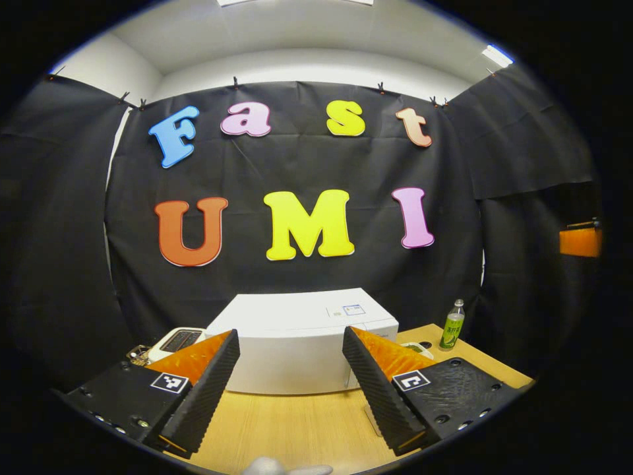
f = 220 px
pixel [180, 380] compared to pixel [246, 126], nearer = Pixel [180, 380].
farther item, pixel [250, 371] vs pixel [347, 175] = Pixel [347, 175].
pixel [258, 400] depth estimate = 34.9 centimetres.
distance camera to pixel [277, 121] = 76.2 centimetres.
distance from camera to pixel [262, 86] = 73.9 centimetres.
